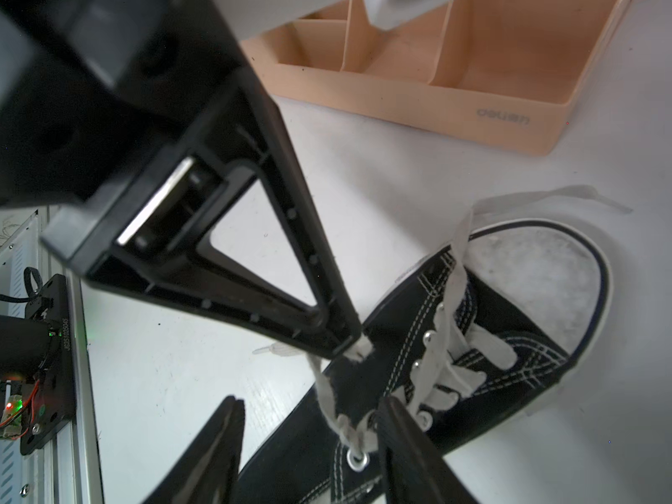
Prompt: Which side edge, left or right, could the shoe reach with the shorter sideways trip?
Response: Right

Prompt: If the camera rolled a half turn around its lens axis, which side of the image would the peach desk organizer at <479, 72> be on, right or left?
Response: Left

